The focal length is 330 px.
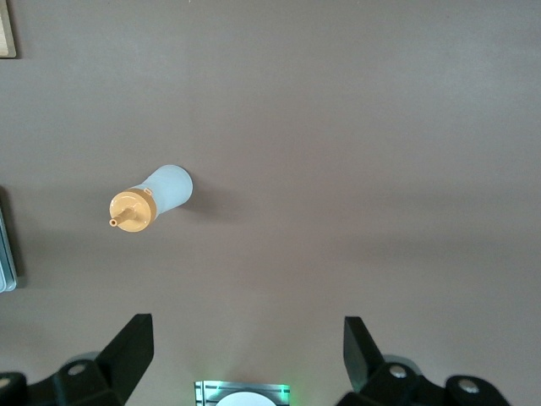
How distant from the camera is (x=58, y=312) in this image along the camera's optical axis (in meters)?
0.640

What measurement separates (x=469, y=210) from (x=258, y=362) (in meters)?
0.483

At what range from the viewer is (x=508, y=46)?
18.75 inches

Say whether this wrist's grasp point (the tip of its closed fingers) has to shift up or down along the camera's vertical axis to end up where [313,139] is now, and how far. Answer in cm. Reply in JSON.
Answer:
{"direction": "up", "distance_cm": 16.3}

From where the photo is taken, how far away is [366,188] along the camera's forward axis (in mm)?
543

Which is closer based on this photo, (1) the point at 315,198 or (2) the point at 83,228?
(1) the point at 315,198

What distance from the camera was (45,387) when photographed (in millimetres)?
102

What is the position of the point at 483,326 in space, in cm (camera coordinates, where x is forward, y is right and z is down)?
(60.4, 39.4, 22.7)

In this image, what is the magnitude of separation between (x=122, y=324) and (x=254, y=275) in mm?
286

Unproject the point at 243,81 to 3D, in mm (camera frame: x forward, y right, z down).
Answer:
(506, -46, -190)

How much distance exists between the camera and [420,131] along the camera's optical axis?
51.4cm

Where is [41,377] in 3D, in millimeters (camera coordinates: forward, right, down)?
(686, -488, 366)

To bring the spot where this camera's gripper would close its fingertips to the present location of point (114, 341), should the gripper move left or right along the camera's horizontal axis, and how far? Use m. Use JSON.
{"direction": "left", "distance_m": 0.049}

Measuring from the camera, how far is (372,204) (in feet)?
1.804

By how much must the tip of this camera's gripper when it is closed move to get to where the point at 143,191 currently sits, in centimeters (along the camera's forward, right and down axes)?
(24.5, -15.1, -7.6)

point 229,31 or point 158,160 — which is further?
point 158,160

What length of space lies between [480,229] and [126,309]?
0.663 meters

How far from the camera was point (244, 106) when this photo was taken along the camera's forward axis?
516 millimetres

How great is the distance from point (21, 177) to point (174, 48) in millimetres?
353

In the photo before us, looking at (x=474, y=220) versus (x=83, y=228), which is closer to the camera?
(x=474, y=220)

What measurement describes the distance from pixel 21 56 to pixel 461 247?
0.788 metres

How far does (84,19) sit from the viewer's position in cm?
49.2

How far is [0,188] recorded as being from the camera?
0.573 m

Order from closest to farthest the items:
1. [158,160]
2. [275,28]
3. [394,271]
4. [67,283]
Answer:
[275,28] < [158,160] < [394,271] < [67,283]

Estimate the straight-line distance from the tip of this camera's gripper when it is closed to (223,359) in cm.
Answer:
55.7

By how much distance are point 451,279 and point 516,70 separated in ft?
1.151

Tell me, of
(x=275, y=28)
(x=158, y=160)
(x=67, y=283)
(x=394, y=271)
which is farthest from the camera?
(x=67, y=283)
